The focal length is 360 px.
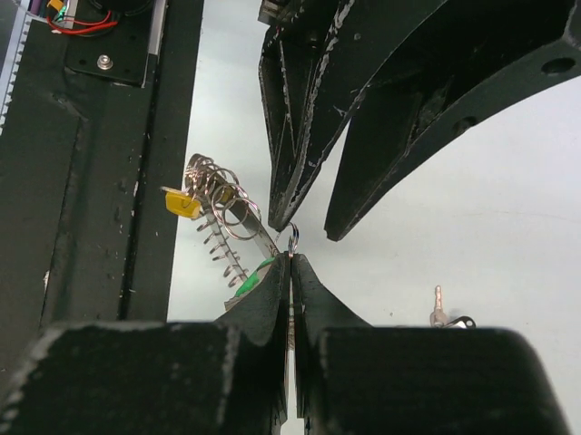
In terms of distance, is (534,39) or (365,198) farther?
(365,198)

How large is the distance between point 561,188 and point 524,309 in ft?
0.710

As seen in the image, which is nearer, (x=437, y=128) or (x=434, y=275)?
(x=437, y=128)

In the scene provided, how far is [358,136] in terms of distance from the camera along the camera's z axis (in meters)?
0.163

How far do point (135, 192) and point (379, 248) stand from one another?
0.277 metres

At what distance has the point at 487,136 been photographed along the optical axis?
0.523 m

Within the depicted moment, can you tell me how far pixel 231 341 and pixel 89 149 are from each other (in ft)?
1.205

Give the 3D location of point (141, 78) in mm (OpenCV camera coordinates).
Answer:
(-159, -147, 365)

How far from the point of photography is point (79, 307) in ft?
1.025

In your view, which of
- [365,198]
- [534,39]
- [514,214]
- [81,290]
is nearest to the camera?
[534,39]

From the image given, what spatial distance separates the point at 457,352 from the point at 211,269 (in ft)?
1.122

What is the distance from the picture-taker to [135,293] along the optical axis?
334mm

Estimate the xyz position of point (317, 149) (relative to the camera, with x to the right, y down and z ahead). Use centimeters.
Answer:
(0.8, -2.6, 13.1)

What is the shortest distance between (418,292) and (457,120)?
34.2 cm

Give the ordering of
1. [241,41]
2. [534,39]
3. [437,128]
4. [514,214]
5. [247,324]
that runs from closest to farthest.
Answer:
1. [247,324]
2. [534,39]
3. [437,128]
4. [241,41]
5. [514,214]

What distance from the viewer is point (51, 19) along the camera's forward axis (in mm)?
348

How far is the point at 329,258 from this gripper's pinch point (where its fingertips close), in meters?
0.256

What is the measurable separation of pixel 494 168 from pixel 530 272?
0.516 feet

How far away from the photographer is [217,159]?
382 mm

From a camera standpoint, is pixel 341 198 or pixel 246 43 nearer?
pixel 341 198

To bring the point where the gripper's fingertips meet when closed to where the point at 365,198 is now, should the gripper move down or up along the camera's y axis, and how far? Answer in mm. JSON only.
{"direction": "up", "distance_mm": 26}

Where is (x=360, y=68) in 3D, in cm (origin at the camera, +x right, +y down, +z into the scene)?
(2.0, -4.6, 10.8)

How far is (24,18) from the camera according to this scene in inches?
13.52

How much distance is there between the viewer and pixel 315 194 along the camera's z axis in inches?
16.18

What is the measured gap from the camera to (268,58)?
16.0 centimetres

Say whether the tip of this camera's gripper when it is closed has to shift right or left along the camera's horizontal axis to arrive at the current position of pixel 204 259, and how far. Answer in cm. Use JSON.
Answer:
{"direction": "left", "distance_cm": 8.9}

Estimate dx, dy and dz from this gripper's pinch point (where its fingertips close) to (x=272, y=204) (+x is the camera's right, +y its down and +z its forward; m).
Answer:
(-0.009, -0.024, 0.010)
